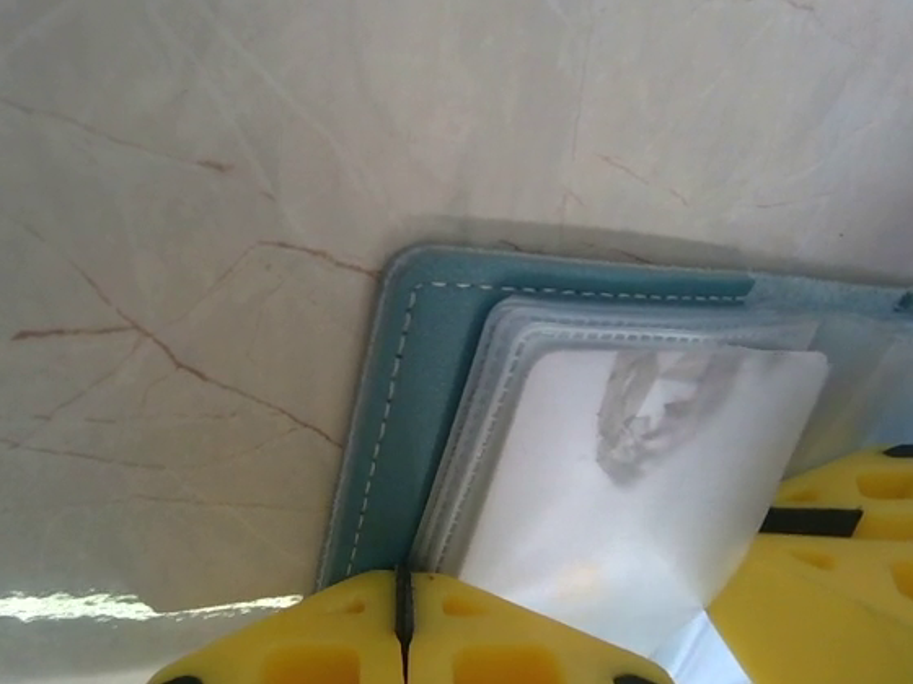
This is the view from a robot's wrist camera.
To aim at the white card near (623,464), where should the TCP go, across and up or down in centimetres? Positive means left and up.
Answer: [-3.1, 1.9]
